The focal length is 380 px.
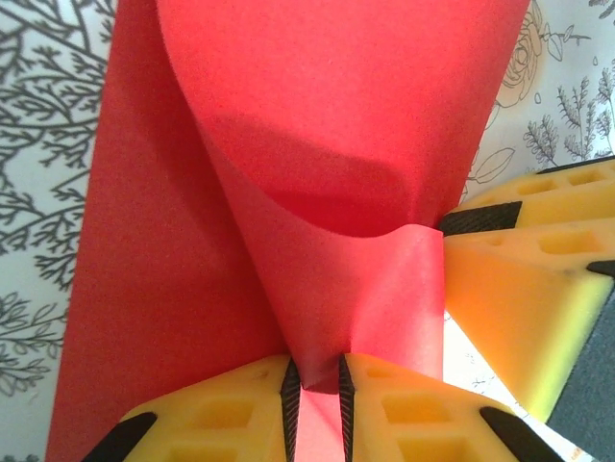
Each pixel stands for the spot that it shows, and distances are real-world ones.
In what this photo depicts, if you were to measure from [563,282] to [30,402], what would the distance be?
0.311ft

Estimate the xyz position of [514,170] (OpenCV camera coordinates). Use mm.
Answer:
(69, -21, 126)

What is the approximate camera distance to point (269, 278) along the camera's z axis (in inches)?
2.99

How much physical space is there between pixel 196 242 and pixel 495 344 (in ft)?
0.226

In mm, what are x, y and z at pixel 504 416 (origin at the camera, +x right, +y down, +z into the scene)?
(32, 30, 61)

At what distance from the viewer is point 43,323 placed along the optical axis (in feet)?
0.197

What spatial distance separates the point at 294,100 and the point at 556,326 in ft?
0.214

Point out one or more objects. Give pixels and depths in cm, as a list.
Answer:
- sheet (327, 115): 7.7 cm

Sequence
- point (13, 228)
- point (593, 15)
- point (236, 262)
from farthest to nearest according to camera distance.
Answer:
point (593, 15), point (236, 262), point (13, 228)

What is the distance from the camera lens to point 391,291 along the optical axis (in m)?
0.090

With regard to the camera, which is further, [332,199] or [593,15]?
[593,15]

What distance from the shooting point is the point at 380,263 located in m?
0.086

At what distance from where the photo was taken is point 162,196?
64mm

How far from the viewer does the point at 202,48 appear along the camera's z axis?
0.197 feet

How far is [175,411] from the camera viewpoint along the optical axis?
0.210ft

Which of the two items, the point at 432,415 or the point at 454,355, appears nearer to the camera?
the point at 432,415

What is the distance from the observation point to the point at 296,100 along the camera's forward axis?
0.072 m

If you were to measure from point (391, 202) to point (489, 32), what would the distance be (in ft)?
0.172
